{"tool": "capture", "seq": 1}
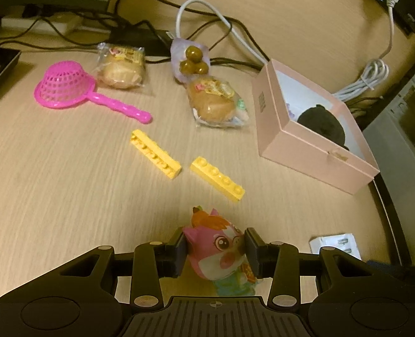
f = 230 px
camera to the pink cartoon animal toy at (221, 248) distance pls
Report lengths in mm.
131 millimeters.
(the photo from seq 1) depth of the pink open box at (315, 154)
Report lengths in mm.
290 millimeters.
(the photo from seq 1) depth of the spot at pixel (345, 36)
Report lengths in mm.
362 millimeters.
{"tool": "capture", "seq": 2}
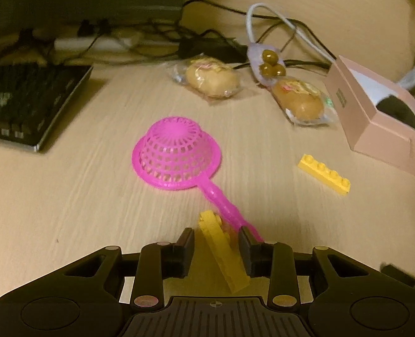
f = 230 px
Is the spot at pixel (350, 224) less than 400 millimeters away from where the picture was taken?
Yep.
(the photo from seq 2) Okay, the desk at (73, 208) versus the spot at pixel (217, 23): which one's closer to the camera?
The desk at (73, 208).
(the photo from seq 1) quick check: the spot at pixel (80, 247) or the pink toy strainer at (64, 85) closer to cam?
The spot at pixel (80, 247).
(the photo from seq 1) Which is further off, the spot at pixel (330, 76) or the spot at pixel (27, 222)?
The spot at pixel (330, 76).
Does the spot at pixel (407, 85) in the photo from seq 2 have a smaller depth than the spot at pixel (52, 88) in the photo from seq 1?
Nope.
